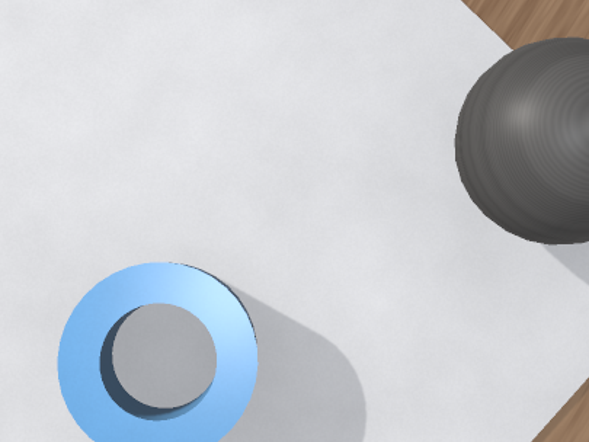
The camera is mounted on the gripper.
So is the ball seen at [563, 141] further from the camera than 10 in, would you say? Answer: no
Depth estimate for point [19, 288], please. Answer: ~8.9 in
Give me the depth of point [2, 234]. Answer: ~8.9 in
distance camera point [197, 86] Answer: ~9.2 in
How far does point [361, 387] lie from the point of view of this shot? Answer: ~9.1 in
